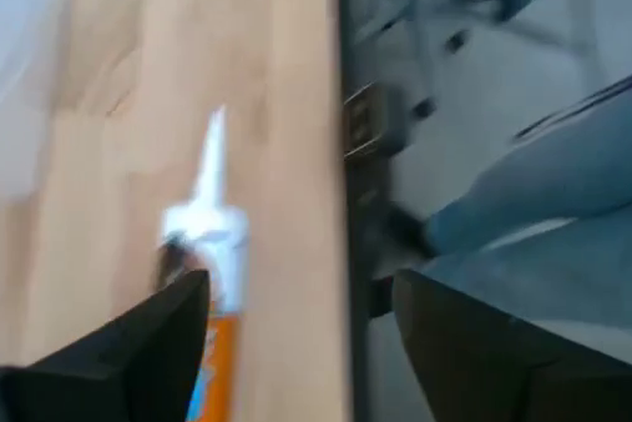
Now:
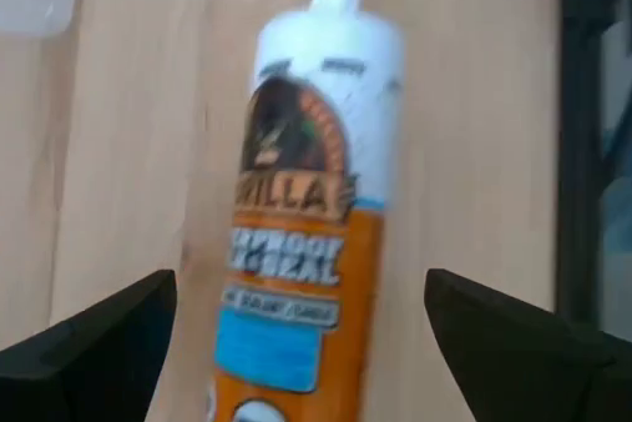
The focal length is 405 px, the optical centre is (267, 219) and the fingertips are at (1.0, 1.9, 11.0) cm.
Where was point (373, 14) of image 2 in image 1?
[232, 204]
